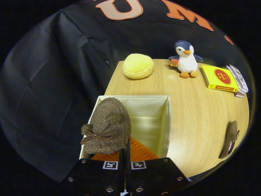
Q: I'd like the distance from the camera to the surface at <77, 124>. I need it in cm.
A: Estimated at 72.7 cm.
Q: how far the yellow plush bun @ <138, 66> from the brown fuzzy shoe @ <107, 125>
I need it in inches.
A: Somewhere around 14.0 in.
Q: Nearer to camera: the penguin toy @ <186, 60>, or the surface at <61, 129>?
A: The penguin toy @ <186, 60>, it seems.
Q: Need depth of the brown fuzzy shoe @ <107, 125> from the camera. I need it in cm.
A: Depth: 11.9 cm.
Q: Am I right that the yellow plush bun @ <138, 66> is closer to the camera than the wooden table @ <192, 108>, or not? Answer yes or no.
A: no
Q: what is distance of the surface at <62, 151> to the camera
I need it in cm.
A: It's roughly 46.1 cm from the lens.
